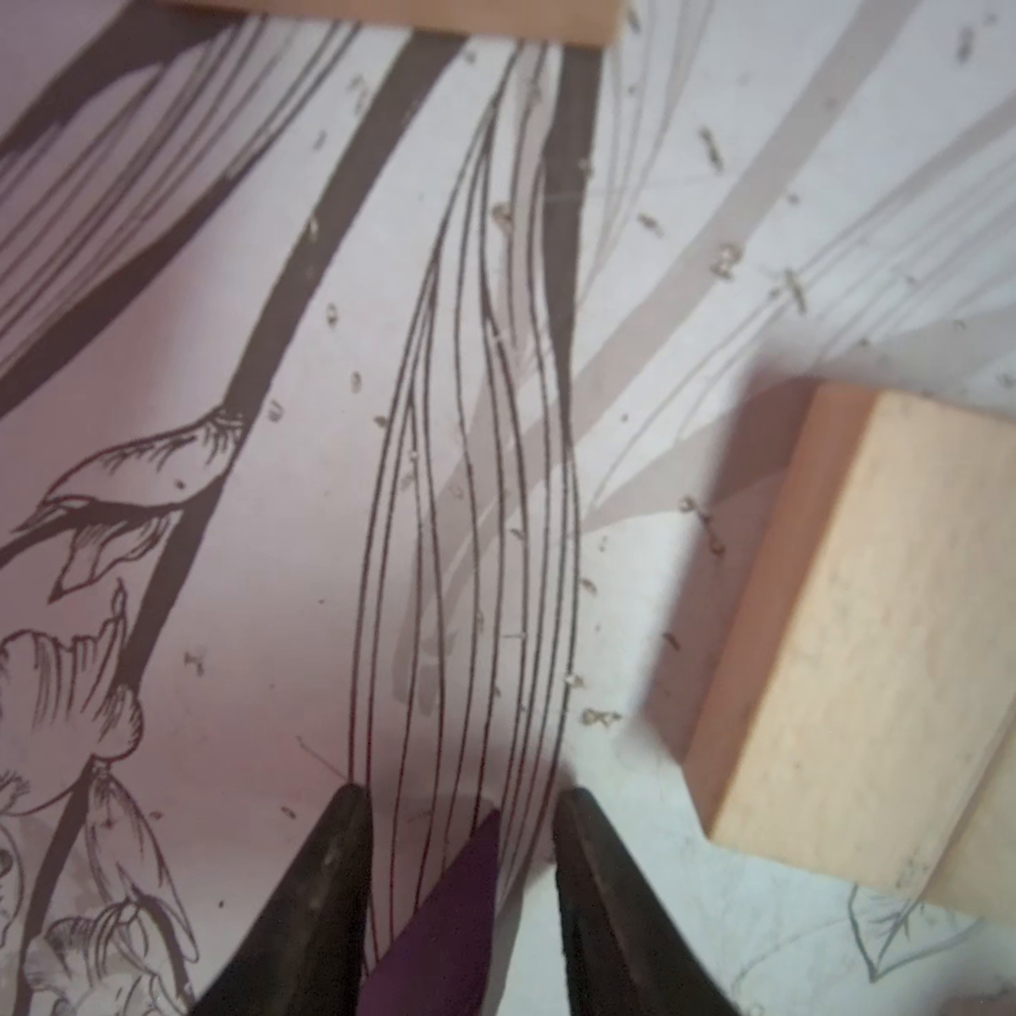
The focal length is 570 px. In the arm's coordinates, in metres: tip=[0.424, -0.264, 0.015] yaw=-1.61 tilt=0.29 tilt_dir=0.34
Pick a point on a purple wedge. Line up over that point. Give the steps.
Purple wedge: at (447, 914)
Where the gripper would land: (469, 808)
Error right in the picture ≈ -0.002 m
Error up in the picture ≈ -0.013 m
Picture right, in the arm's axes = (cos(yaw), sin(yaw)) = (cos(-1.61), sin(-1.61)) = (-0.039, -0.999)
Picture up, in the arm's axes = (-sin(yaw), cos(yaw)) = (0.999, -0.039)
Move = error right * picture right + error up * picture up = -0.002 * (-0.039, -0.999) + (-0.013) * (0.999, -0.039) = (-0.013, 0.003) m
Target = tip + move = (0.424, -0.264) + (-0.013, 0.003) = (0.411, -0.261) m
Length of the move = sqrt((-0.013)^2 + 0.003^2) = 0.013 m
Lined up before moving (within 0.02 m)? 0.013 < 0.02, so yes
